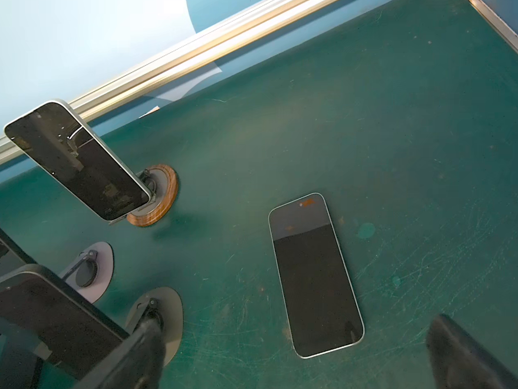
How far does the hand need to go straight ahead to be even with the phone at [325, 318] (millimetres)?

around 119 mm

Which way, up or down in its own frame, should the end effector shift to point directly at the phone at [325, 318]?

down

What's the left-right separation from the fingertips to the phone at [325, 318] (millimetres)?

right by 37 mm

